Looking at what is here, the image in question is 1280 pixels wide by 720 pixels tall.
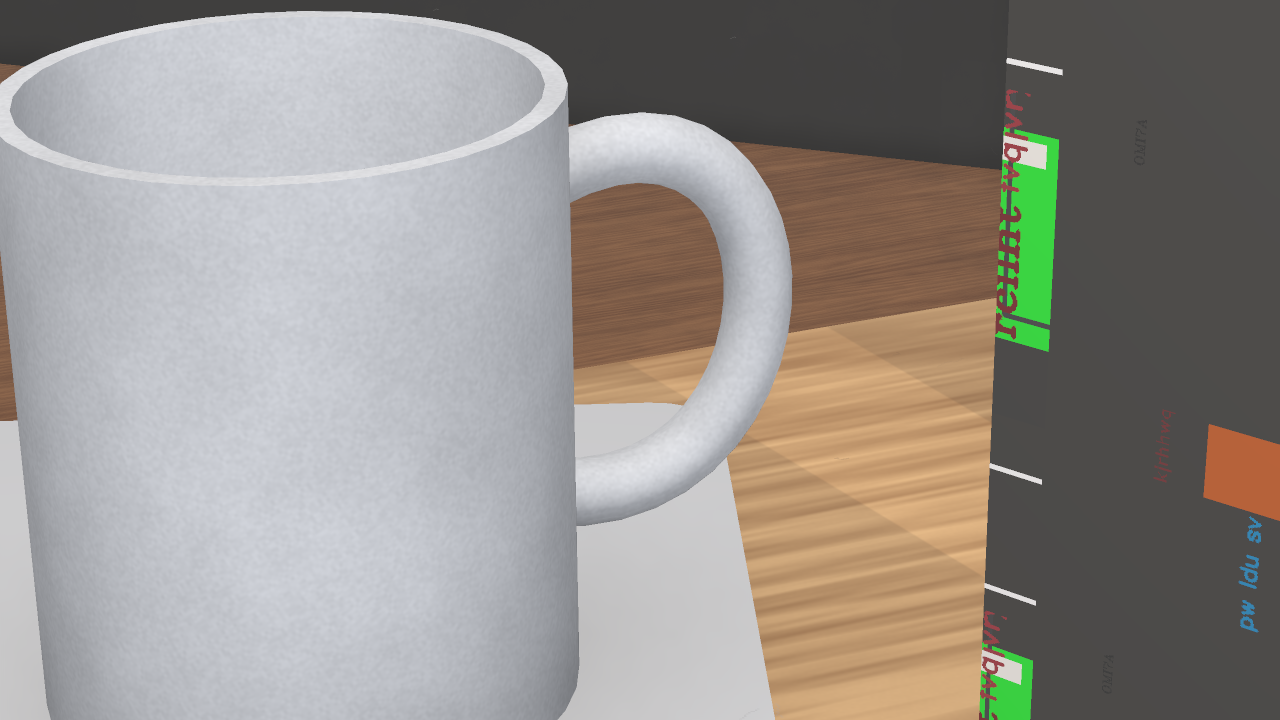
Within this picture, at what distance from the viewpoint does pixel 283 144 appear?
415mm

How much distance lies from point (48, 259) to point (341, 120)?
0.069 m

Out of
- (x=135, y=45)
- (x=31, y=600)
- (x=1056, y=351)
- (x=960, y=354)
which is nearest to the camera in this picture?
(x=1056, y=351)

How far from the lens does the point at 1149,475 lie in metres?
0.272

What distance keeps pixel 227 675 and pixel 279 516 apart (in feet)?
0.080

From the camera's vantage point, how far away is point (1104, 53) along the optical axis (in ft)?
0.855

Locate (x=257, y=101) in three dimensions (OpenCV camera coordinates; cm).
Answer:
(-5.5, -3.7, 41.2)

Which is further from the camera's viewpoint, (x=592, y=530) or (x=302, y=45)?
(x=592, y=530)

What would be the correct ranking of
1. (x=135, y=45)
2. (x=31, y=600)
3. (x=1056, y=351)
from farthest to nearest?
(x=31, y=600) > (x=135, y=45) > (x=1056, y=351)

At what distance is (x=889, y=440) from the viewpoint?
483 millimetres

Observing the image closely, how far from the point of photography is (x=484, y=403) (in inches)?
14.36

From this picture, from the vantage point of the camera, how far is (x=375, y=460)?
1.175 feet

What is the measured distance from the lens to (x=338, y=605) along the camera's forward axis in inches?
14.33

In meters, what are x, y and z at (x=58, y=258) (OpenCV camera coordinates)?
(-0.072, -0.013, 0.355)

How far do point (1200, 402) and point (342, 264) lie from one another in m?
0.121

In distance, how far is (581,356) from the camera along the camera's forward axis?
243.9 centimetres

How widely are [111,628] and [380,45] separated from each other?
0.306ft

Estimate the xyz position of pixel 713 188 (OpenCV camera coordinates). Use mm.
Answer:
(10, -24, 402)

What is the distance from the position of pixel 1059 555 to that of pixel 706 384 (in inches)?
5.52

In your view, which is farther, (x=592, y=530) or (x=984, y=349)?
(x=984, y=349)

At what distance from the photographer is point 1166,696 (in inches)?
10.96

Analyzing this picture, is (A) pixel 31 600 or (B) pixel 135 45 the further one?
(A) pixel 31 600

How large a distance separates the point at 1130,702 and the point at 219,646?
133 mm
